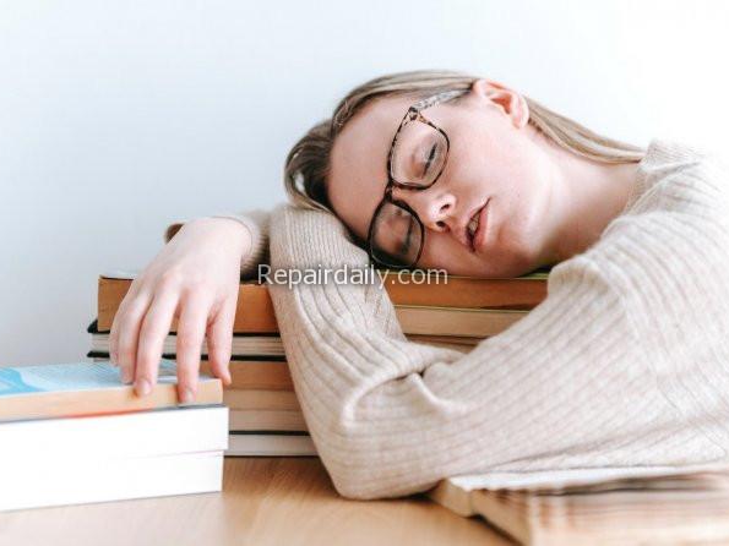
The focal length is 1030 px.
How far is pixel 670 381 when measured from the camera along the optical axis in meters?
0.98

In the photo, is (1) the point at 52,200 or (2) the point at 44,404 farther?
(1) the point at 52,200

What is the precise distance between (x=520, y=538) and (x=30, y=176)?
1174mm

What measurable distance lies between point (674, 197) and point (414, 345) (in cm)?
32

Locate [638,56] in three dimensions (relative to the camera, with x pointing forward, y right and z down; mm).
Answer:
(1732, 459, -361)

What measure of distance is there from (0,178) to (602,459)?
117cm

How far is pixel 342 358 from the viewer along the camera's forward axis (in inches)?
41.7

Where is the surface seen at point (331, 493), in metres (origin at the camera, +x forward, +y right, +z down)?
(1.05, -0.03, 0.22)

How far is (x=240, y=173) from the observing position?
1.76 meters

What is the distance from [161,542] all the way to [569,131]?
34.3 inches

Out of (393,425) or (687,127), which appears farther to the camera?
(687,127)

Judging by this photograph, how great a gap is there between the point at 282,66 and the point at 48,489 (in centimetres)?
96

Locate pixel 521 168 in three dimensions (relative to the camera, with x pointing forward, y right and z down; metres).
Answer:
(1.33, 0.20, -0.13)

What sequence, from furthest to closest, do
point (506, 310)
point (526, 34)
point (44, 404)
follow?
point (526, 34) > point (506, 310) > point (44, 404)

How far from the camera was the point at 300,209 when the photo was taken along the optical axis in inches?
55.8

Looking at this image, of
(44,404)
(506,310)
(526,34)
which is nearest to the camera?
(44,404)

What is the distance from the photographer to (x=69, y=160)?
1.74 meters

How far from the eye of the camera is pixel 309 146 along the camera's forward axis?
151cm

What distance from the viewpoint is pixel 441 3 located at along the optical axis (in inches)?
68.0

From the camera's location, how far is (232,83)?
173 cm

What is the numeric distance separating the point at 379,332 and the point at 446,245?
0.27 m

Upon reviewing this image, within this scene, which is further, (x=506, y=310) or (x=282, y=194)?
(x=282, y=194)

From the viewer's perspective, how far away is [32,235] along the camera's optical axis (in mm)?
1735
